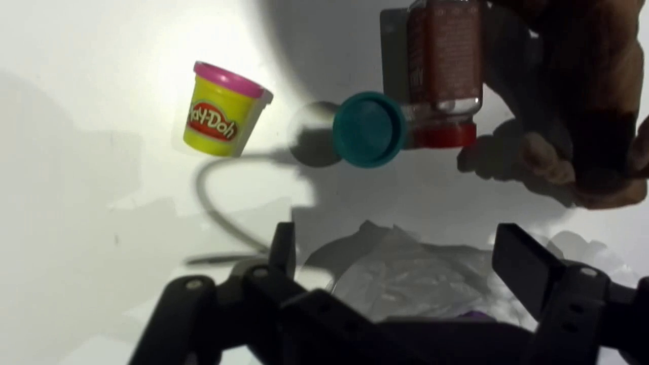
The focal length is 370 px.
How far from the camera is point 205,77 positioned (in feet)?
0.803

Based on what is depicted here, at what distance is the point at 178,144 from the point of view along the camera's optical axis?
295 millimetres

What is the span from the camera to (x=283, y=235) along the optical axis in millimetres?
141

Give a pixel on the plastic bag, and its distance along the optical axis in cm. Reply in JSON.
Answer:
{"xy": [406, 273], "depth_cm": 30.1}

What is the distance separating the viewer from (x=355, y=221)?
1.055 feet

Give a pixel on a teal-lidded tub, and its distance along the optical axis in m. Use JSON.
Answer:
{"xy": [369, 129], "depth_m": 0.254}

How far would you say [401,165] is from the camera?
1.034ft

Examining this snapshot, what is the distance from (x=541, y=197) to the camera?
0.333m

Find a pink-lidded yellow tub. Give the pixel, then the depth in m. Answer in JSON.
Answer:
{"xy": [218, 113], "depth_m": 0.252}

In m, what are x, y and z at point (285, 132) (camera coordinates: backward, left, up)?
(-0.301, 0.033, 0.042)

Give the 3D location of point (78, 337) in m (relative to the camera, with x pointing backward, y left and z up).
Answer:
(-0.321, 0.213, -0.132)

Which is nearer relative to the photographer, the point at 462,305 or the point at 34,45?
the point at 34,45

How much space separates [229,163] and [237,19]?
110mm

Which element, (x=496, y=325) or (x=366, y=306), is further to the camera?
(x=366, y=306)

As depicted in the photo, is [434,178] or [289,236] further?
[434,178]

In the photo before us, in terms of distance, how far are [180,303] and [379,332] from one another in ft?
0.175

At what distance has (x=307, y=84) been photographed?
0.966 feet

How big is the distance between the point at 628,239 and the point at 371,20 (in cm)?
31.2

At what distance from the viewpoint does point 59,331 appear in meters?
0.318

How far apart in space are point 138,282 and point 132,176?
3.62 inches
